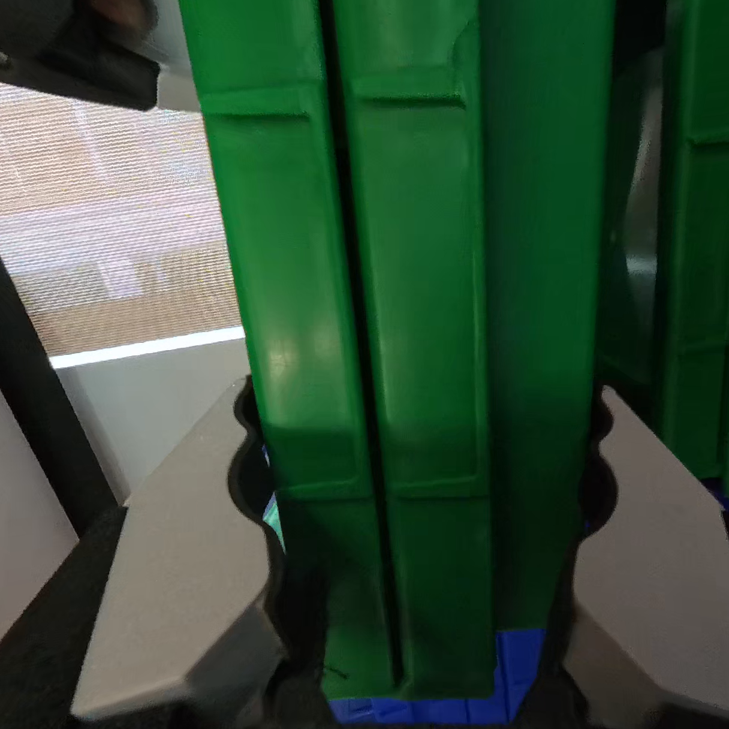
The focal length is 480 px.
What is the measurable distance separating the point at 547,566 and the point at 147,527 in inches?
3.82

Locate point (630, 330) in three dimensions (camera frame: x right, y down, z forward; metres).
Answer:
(0.115, -0.013, 0.198)

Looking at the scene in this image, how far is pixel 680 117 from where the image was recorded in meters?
0.16

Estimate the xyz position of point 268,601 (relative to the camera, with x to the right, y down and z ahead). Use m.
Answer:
(-0.014, 0.035, 0.069)

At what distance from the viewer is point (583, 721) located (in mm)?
62

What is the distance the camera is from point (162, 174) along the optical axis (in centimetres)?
55.6

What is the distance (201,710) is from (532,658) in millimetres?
219

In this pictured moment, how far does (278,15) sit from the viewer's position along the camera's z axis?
9.5 cm

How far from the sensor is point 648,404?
188 millimetres

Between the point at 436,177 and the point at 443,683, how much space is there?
0.401 ft

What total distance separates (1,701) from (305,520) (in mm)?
63

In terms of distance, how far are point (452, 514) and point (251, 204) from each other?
0.08 meters

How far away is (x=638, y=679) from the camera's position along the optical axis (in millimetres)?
53

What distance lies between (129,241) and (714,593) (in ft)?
2.00

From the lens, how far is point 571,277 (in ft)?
0.34

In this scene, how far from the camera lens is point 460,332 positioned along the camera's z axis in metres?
0.10

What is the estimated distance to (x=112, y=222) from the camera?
0.57 m

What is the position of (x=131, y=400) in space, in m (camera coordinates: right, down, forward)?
(-0.270, 0.050, 0.609)
